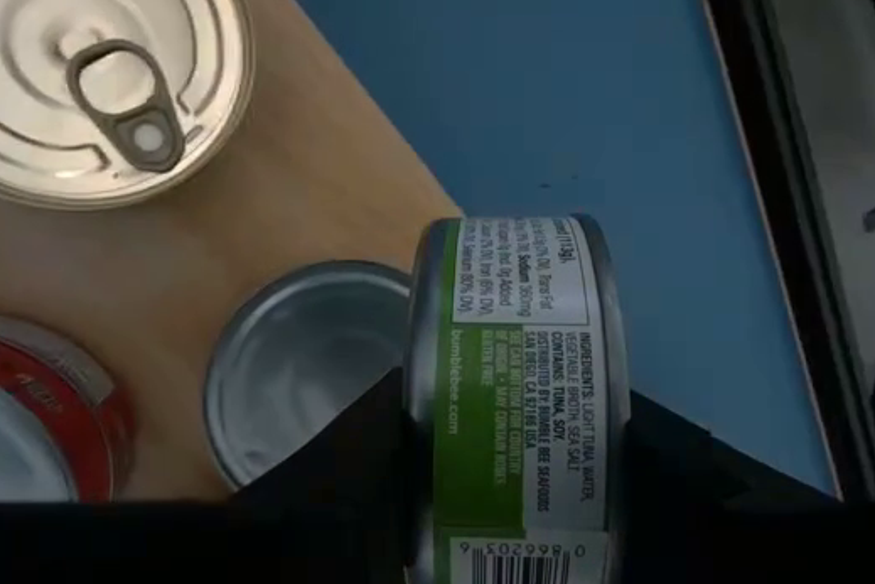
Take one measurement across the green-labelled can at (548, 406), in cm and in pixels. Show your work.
Physical size ≈ 3.2 cm
Edge pixels: (408, 406), (628, 406)
Size in the image = 628 − 408 = 220 px
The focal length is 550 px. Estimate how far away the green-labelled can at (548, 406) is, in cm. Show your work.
Depth = focal length × physical size / size in the image = 550 × 3.2 / 220 = 8.0 cm
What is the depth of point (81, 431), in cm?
13.7
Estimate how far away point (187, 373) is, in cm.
18.4
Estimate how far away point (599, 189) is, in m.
0.275
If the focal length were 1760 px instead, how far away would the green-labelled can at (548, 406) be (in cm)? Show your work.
Depth = focal length × physical size / size in the image = 1760 × 3.2 / 220 = 25.6 cm
